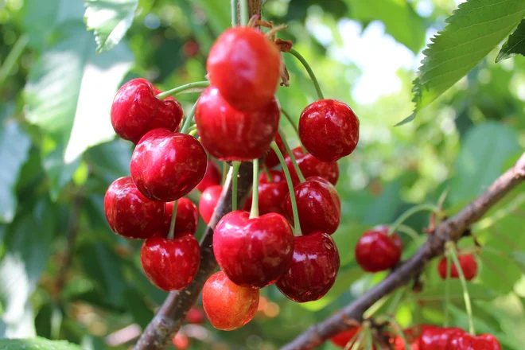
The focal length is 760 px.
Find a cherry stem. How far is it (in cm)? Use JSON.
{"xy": [289, 188], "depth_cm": 25.6}
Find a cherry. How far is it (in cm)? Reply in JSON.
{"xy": [235, 127], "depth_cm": 20.8}
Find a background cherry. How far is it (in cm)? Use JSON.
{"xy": [167, 165], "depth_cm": 23.6}
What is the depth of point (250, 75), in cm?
19.6
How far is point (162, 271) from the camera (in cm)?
26.2
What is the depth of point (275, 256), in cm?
23.0
